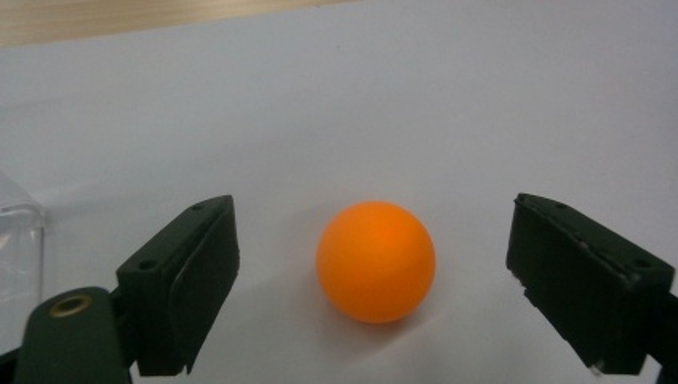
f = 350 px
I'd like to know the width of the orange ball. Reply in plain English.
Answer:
For the orange ball, the width is 38 millimetres.
